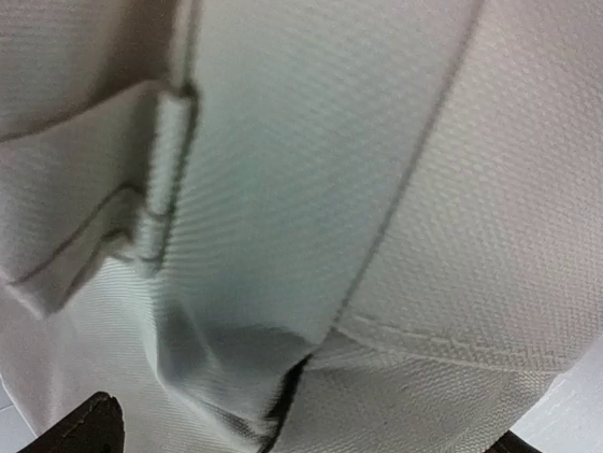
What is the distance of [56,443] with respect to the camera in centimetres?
6.0

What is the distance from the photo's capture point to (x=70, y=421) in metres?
0.070

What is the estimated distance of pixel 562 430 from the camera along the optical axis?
104 millimetres

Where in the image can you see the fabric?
(319,131)

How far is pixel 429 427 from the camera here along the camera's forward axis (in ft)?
0.243

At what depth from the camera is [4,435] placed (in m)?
1.300

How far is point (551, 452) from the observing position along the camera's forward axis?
108 mm

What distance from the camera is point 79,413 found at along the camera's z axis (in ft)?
0.243
